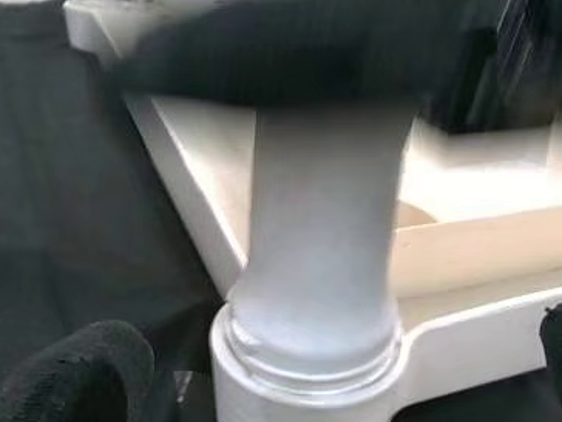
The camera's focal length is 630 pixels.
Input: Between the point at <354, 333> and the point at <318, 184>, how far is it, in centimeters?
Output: 4.2 centimeters
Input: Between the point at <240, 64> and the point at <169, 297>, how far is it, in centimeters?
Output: 15.4 centimeters
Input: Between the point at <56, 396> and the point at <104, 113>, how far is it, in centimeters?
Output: 35.2 centimeters
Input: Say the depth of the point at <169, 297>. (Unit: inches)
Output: 9.4 inches
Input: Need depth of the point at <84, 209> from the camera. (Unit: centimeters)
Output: 29.5 centimeters
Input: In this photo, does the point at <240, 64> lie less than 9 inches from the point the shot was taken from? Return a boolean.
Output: true
